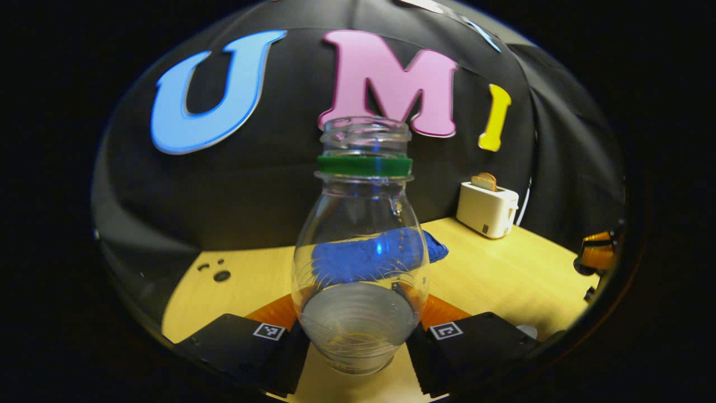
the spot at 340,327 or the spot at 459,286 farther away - The spot at 459,286
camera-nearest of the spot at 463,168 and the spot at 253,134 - The spot at 253,134
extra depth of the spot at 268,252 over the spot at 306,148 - 8.7 cm
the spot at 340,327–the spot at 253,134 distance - 36.1 cm
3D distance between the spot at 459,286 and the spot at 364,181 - 37.4 cm
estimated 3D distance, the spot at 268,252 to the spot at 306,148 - 31.4 cm
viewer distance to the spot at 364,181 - 7.3 cm
